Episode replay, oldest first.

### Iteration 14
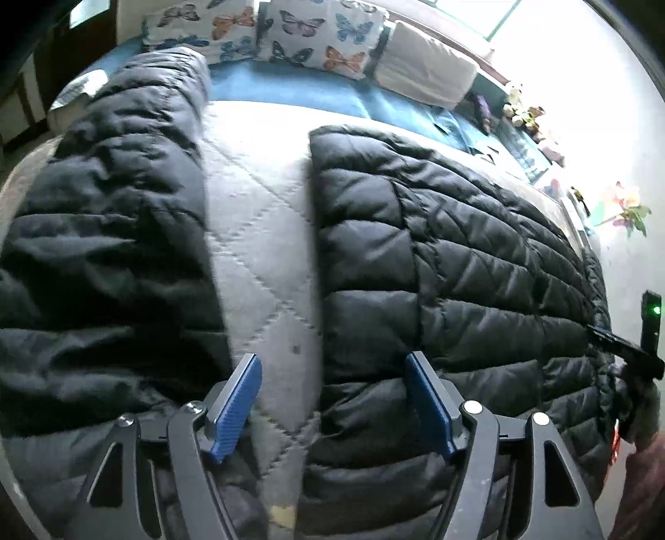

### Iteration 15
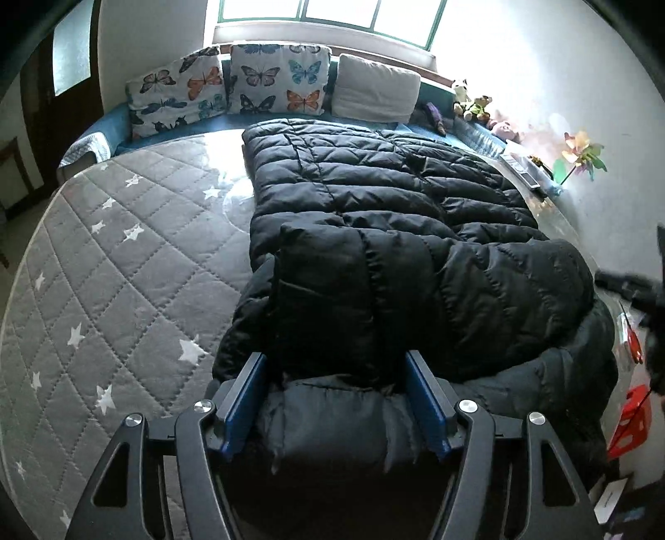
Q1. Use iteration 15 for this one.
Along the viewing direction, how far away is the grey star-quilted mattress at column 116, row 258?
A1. 20.4 cm

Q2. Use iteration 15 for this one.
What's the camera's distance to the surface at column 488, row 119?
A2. 148.9 cm

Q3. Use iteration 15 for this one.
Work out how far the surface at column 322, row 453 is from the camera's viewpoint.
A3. 8.1 cm

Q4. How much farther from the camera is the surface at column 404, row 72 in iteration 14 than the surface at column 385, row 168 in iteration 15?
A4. 78.7 cm

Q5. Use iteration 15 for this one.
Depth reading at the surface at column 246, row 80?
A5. 116.5 cm

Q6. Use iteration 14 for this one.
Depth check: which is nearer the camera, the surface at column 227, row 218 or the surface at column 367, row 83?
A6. the surface at column 227, row 218

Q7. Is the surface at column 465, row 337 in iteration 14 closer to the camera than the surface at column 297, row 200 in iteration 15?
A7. yes

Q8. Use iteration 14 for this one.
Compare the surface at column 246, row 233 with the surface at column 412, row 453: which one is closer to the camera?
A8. the surface at column 412, row 453

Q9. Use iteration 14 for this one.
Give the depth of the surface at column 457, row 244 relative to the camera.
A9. 16.8 cm

